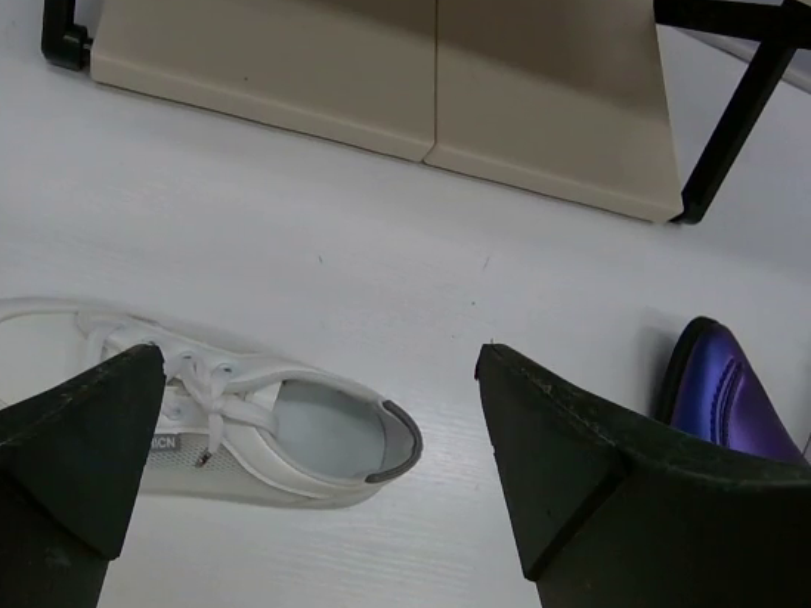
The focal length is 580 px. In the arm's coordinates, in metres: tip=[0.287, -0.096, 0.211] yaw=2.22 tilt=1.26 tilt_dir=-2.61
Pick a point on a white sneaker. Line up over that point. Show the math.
White sneaker: at (257, 428)
Where the gripper would land: (238, 418)
Gap right in the picture ≈ 0.010 m
Gap up in the picture ≈ -0.003 m
Picture right, in the arm's axes = (cos(yaw), sin(yaw)) = (cos(2.22), sin(2.22)) = (-0.605, 0.797)
Picture up, in the arm's axes = (-sin(yaw), cos(yaw)) = (-0.797, -0.605)
Move = gap right · picture right + gap up · picture up = 0.010 · (-0.605, 0.797) + (-0.003) · (-0.797, -0.605) = (-0.004, 0.010) m
Goal = tip + move = (0.287, -0.096) + (-0.004, 0.010) = (0.283, -0.086) m
Distance to move = √((-0.004)² + 0.010²) = 0.011 m
Lined up before the move (within 0.02 m)? 0.011 < 0.02, so yes
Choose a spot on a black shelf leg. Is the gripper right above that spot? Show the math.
Black shelf leg: at (67, 42)
Where the gripper would land: (238, 418)
Gap right in the picture ≈ -0.106 m
Gap up in the picture ≈ 0.224 m
Picture right, in the arm's axes = (cos(yaw), sin(yaw)) = (cos(2.22), sin(2.22)) = (-0.605, 0.797)
Picture up, in the arm's axes = (-sin(yaw), cos(yaw)) = (-0.797, -0.605)
Move = gap right · picture right + gap up · picture up = -0.106 · (-0.605, 0.797) + 0.224 · (-0.797, -0.605) = (-0.114, -0.220) m
Goal = tip + move = (0.287, -0.096) + (-0.114, -0.220) = (0.173, -0.316) m
Distance to move = √((-0.114)² + (-0.220)²) = 0.248 m
Lined up (within 0.02 m)? 0.248 ≥ 0.02, so no
